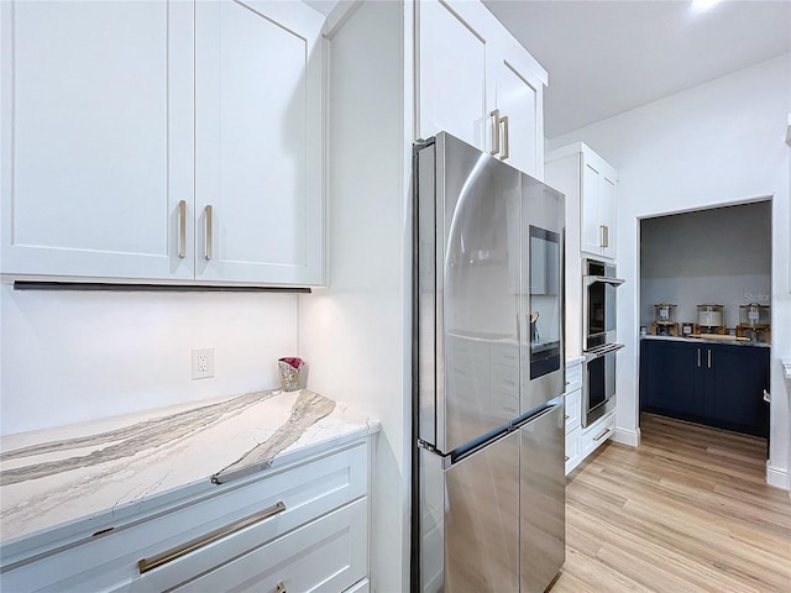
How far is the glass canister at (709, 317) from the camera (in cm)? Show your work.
Edges: (696, 316), (724, 316)
True size ~ 30.6 cm
Size in pixels = 724 - 696 = 28 px
Focal length ~ 350 px
Depth = focal length * true size / size in pixels = 350 * 30.6 / 28 = 382.5 cm
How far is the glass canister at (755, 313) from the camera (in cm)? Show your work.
Edges: (739, 315), (770, 315)
True size ~ 32.3 cm
Size in pixels = 770 - 739 = 31 px
Depth = focal length * true size / size in pixels = 350 * 32.3 / 31 = 364.7 cm
